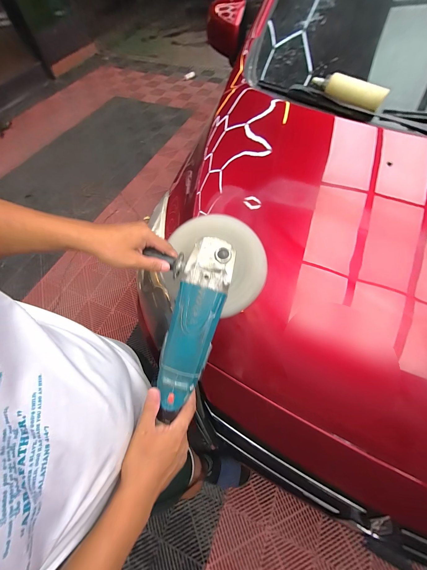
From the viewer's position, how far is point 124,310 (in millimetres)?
1443

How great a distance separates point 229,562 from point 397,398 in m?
0.95

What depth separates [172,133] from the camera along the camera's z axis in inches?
96.21

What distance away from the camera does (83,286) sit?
153.1cm

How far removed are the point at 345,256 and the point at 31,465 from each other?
2373mm

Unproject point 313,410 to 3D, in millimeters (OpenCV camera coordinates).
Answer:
(317, 398, 703)

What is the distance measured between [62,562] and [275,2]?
1364mm

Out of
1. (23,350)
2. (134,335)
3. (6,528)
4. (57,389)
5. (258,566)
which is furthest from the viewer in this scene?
(134,335)

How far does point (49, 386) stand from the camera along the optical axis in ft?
0.77

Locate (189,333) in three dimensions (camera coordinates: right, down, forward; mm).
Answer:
(-38, 79, 358)

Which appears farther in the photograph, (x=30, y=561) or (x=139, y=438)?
(x=139, y=438)

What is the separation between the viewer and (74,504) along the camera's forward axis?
0.738 feet

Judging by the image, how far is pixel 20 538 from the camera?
167 mm

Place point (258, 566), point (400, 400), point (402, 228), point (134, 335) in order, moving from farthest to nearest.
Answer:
1. point (402, 228)
2. point (134, 335)
3. point (258, 566)
4. point (400, 400)

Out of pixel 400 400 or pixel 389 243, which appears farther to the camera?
pixel 389 243

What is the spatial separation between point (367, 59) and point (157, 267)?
918mm

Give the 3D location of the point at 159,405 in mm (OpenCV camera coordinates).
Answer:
(-85, 190, 348)

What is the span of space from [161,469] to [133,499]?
1.75 inches

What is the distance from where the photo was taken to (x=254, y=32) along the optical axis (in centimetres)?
74.0

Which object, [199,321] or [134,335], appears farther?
[134,335]

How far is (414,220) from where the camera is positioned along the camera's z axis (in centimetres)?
174.8

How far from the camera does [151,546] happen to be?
0.91 metres

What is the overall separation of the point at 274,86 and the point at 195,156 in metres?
0.34
